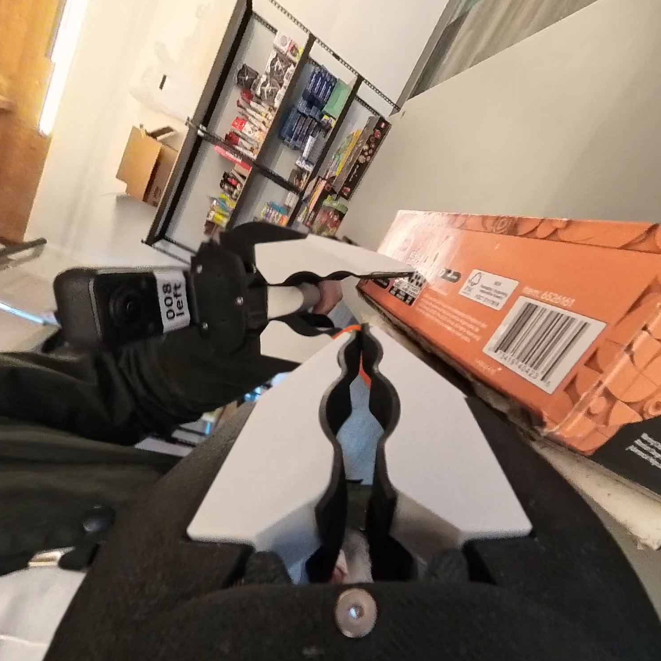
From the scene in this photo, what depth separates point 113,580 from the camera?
0.189 ft

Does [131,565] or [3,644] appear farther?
[3,644]

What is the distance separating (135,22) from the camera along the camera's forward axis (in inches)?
149.73

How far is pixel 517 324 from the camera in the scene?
0.11 metres

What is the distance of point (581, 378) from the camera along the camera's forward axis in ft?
0.29

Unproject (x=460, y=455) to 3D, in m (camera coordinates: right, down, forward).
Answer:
(0.029, 0.028, 0.075)

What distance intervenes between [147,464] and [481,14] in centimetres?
442.4

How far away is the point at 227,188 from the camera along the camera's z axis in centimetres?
409.3

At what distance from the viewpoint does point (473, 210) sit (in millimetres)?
727

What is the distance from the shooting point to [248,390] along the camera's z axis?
388 millimetres

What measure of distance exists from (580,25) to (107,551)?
97.7 cm

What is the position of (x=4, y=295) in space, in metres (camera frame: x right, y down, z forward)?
(-2.765, -0.267, 3.417)

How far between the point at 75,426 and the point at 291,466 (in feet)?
1.38

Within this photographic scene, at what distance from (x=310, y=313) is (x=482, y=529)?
226 millimetres

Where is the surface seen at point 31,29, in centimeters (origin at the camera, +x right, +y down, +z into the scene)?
(-257.0, -259.6, 368.8)

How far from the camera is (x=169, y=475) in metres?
0.08

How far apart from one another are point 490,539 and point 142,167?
4336 millimetres

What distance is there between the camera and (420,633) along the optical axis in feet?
0.14

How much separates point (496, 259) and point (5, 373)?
0.46 metres
